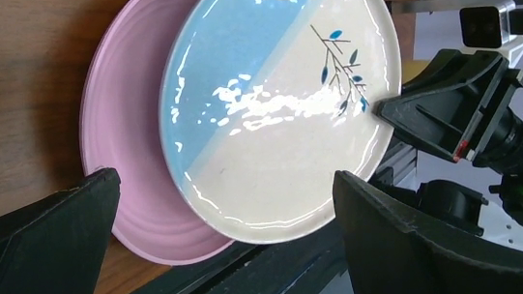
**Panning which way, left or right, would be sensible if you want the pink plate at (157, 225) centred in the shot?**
Left

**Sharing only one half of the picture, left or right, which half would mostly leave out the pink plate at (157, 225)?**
Right

